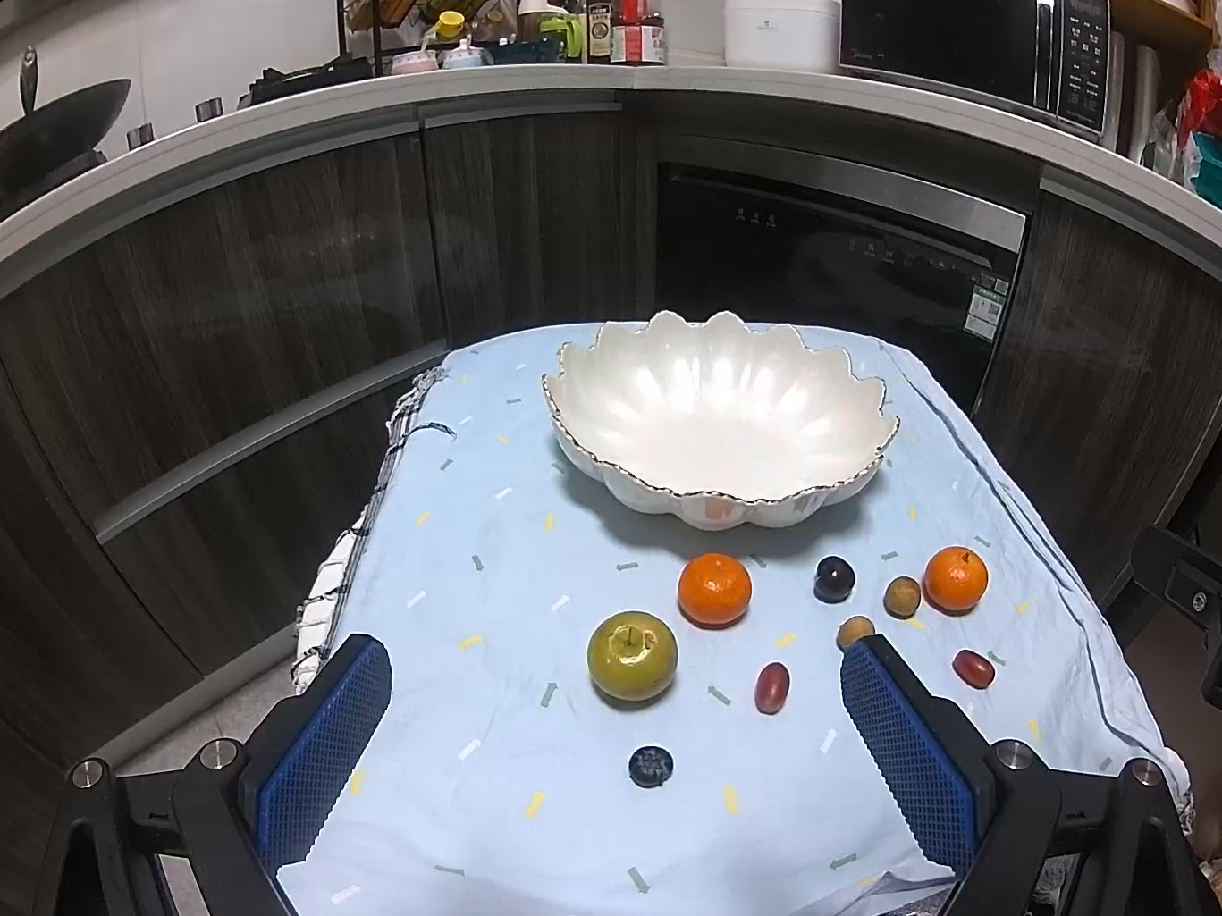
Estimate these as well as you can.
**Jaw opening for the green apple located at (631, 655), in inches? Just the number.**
1.8

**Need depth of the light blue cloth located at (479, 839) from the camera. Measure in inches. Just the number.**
8.7

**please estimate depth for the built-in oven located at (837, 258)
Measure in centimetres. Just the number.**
66.1

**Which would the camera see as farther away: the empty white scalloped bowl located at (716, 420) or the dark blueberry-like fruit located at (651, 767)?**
empty white scalloped bowl

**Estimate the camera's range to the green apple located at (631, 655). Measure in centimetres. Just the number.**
26.7

